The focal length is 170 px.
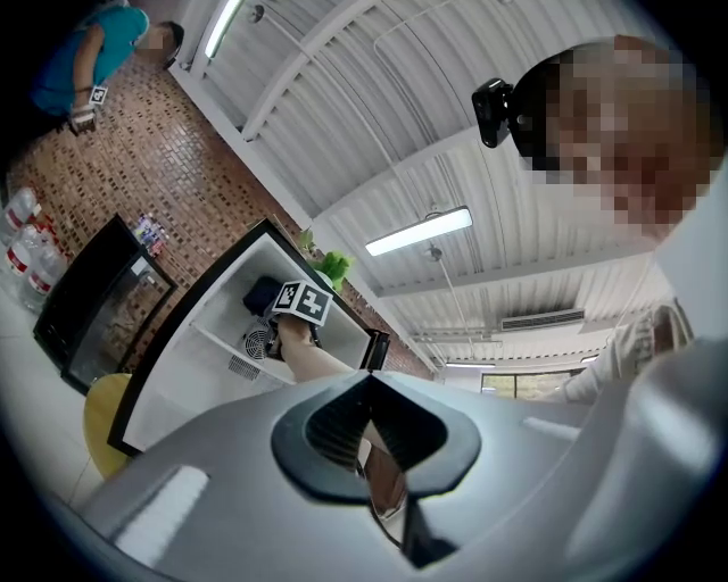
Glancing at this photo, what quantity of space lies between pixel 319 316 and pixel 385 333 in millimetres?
240

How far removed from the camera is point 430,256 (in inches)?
71.54

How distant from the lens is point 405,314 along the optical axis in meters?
3.534

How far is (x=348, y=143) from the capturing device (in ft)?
4.896

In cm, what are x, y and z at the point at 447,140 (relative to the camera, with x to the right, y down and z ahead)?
(65.3, -121.6, 108.1)

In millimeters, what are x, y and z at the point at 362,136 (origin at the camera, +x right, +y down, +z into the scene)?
(-58, -1525, 1405)

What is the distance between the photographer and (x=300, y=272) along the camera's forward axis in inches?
13.12

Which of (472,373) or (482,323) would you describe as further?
(472,373)

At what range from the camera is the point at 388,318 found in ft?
10.863

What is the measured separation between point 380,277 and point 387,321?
87.4cm

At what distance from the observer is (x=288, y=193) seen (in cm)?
196.4

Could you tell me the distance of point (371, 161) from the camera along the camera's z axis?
158.4 centimetres

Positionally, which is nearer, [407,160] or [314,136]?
[407,160]

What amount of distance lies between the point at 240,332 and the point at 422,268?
8.051 ft

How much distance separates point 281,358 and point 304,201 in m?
2.349

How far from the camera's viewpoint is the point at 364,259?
9.097 ft

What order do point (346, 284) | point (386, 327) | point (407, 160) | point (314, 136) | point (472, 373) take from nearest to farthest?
point (407, 160) → point (314, 136) → point (346, 284) → point (386, 327) → point (472, 373)

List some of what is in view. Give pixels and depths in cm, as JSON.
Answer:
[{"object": "white ribbed ceiling", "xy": [342, 138], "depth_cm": 146.1}, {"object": "lit tube light", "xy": [421, 231], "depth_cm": 158.6}]
